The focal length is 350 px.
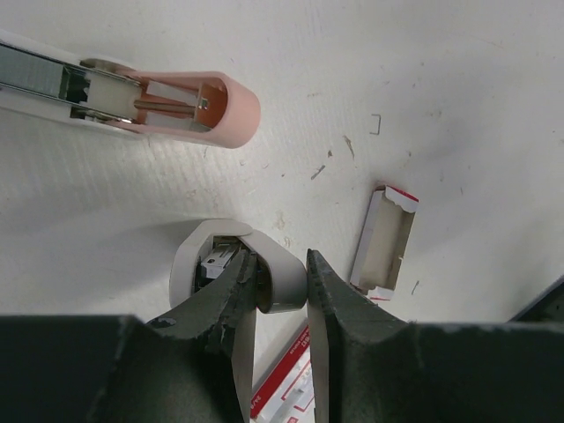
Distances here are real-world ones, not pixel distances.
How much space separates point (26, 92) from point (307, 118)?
5.25 inches

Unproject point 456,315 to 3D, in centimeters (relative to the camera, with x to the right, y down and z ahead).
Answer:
(16.0, 9.2, 31.4)

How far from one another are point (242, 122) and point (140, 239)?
3.51 inches

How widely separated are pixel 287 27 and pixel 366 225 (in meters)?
0.131

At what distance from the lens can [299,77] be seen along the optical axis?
0.195m

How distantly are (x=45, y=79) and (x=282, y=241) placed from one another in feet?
0.448

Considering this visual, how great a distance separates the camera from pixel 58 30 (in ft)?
0.452

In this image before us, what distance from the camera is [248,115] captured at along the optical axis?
112 millimetres

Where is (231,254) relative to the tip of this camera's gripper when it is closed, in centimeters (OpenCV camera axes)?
(-2.3, 0.0, 0.6)

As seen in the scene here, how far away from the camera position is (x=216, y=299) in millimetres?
91

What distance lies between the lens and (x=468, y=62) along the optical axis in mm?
265

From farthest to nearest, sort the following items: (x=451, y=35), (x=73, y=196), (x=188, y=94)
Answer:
(x=451, y=35)
(x=73, y=196)
(x=188, y=94)

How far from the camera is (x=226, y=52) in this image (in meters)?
0.173

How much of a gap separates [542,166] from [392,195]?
226 mm

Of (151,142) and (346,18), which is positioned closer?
(151,142)

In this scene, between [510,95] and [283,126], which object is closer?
[283,126]

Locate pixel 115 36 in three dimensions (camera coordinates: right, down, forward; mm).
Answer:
(-72, -77, 148)

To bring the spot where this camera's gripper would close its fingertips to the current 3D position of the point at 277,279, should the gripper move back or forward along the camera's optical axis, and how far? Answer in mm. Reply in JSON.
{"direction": "back", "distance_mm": 25}

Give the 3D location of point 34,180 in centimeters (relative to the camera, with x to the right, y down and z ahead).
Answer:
(-10.3, -1.4, 14.2)

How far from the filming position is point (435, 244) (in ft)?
0.924

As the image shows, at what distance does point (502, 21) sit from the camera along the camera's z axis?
0.912 ft

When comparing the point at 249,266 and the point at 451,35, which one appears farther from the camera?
the point at 451,35

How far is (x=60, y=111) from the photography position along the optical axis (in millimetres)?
135

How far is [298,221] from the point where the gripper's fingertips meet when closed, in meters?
0.064

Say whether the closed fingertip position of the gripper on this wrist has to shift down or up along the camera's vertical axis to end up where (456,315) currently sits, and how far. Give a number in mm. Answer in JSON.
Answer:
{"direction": "down", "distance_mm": 73}

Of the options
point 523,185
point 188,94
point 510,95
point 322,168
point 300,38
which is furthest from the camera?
point 523,185

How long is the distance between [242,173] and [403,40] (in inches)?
5.69
